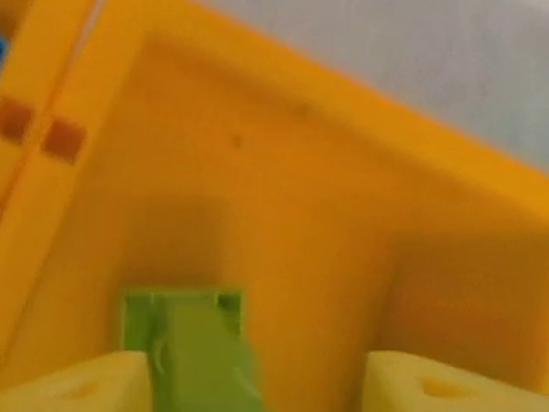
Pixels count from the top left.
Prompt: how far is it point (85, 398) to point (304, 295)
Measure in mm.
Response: 139 millimetres

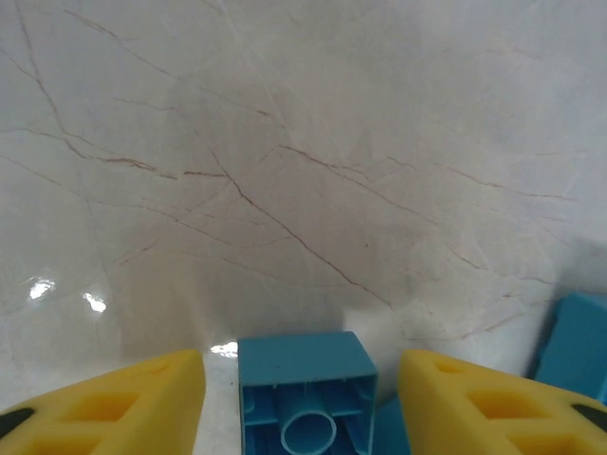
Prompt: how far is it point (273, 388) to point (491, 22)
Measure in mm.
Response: 106 millimetres

